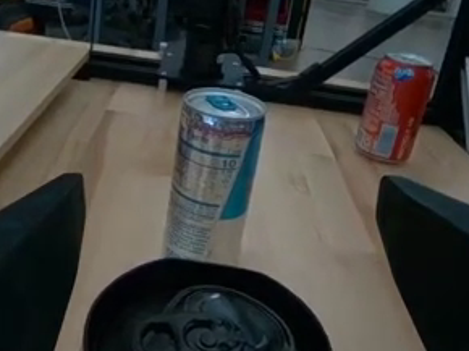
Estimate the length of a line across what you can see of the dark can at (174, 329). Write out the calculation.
Actual span ≈ 5.4 cm
Edges: (84, 329), (322, 329)
Span in pixels = 322 − 84 = 238 px
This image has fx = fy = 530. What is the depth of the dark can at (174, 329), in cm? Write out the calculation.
Depth = focal length × actual span / span in pixels = 530 × 5.4 / 238 = 12.0 cm
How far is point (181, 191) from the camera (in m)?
0.331
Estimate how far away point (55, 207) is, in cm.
8.5
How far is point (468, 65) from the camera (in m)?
0.728
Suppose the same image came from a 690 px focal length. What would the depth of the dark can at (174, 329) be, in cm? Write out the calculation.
Depth = focal length × actual span / span in pixels = 690 × 5.4 / 238 = 15.7 cm
